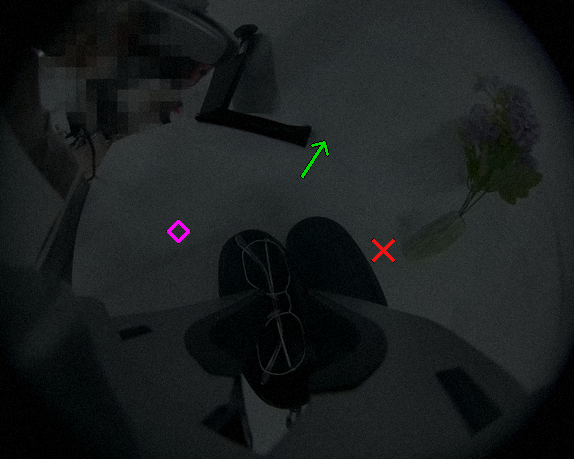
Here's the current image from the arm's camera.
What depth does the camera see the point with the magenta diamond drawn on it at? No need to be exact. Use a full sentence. The distance from the camera to the point with the magenta diamond drawn on it is 144 millimetres.
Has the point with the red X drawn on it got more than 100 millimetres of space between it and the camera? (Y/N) Y
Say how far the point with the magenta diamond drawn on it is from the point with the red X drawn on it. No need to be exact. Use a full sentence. Going straight from the point with the magenta diamond drawn on it to the point with the red X drawn on it covers 318 millimetres.
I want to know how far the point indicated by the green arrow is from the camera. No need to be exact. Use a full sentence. The point indicated by the green arrow is at a depth of 348 millimetres.
